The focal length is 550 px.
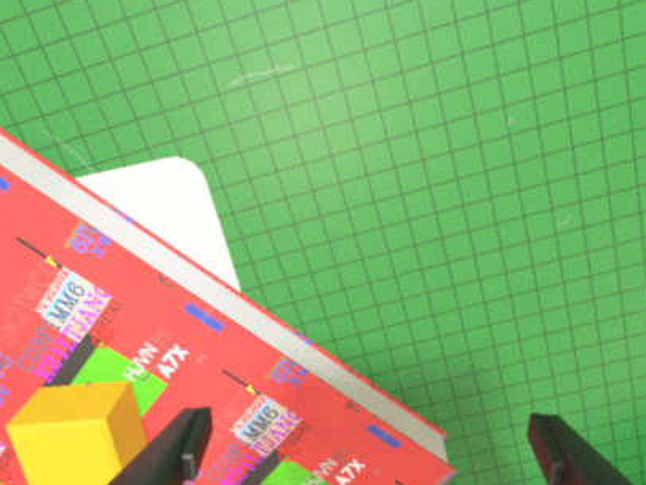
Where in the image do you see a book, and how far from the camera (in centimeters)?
(146, 314), 17.1 centimeters

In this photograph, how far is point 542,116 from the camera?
0.536ft

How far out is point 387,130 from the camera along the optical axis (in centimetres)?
16.7

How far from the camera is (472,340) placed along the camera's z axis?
19.1 centimetres

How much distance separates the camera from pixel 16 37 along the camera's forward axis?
0.163 meters

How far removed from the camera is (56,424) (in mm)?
161

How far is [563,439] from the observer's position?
10.1 cm

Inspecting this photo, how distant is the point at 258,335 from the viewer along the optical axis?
0.580 feet

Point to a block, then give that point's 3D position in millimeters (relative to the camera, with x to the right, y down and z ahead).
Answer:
[75,444], at (-72, 59, 162)

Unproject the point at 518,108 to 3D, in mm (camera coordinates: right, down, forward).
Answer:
(59, -41, 163)

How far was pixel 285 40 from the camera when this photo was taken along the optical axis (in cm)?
15.9

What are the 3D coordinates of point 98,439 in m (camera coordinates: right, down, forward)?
(-0.065, 0.057, 0.161)
